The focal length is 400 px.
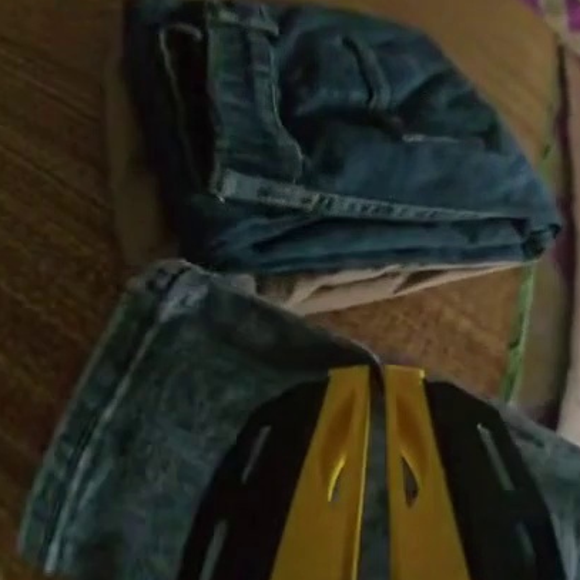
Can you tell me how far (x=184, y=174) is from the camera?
0.789 ft

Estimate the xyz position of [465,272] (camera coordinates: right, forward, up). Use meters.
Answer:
(0.166, 0.365, 0.020)

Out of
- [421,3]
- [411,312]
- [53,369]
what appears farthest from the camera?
[421,3]

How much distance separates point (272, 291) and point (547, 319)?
359mm

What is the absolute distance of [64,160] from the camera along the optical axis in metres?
0.293

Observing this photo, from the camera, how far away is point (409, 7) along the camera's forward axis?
66.6cm

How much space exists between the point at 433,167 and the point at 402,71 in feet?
0.468

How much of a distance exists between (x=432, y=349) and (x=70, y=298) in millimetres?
275

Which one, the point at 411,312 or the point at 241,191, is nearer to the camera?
the point at 241,191

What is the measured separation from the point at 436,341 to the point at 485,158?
17.9cm

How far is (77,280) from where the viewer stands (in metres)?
0.257

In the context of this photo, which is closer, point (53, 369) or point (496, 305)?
point (53, 369)

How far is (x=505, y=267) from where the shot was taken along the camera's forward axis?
0.391 m

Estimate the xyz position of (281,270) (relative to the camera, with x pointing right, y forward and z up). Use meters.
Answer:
(-0.006, 0.260, 0.013)

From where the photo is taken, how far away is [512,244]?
376 millimetres

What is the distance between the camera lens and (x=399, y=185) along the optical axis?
0.292 meters

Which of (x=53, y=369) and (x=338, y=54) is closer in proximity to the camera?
(x=53, y=369)

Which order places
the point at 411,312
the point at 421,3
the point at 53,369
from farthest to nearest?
1. the point at 421,3
2. the point at 411,312
3. the point at 53,369

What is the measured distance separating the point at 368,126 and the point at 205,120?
0.124 m

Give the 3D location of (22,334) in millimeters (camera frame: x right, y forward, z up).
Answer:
(-171, 231, -20)

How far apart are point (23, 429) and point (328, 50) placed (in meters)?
0.371

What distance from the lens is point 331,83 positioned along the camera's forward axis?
12.53 inches

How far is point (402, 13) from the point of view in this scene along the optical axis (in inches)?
24.91
